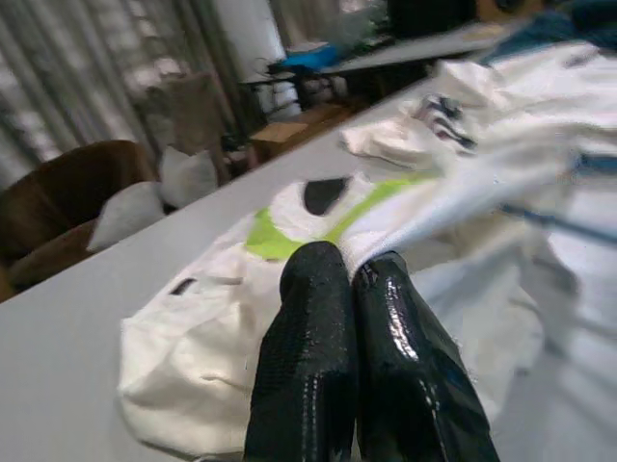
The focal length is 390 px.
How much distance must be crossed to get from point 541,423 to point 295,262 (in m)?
0.206

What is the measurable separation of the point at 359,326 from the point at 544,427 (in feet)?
0.667

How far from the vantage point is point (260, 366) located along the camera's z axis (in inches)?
2.67

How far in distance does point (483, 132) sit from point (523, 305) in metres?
0.321

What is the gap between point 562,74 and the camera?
48.3 centimetres

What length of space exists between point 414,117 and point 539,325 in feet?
1.441

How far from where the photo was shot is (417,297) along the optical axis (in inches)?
2.82

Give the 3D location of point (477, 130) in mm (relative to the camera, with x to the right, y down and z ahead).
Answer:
(227, -140, 533)

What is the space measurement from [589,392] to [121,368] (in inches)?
13.40

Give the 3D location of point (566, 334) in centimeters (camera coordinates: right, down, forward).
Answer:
(16.5, 6.6, 25.3)

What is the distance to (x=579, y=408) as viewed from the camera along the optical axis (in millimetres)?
214

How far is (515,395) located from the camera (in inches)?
9.03

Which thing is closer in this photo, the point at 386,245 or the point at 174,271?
the point at 386,245

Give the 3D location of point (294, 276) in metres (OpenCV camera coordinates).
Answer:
(-0.003, 0.009, 0.080)

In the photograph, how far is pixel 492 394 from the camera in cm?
22.9

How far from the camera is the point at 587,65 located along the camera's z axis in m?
0.476

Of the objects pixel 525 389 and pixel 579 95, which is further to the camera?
pixel 579 95

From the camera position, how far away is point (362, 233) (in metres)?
0.094

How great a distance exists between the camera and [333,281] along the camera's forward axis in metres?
0.075

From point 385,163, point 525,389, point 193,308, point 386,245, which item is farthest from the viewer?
point 385,163

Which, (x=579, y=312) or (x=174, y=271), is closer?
(x=579, y=312)

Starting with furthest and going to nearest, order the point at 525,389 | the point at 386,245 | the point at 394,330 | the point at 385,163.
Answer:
the point at 385,163 → the point at 525,389 → the point at 386,245 → the point at 394,330
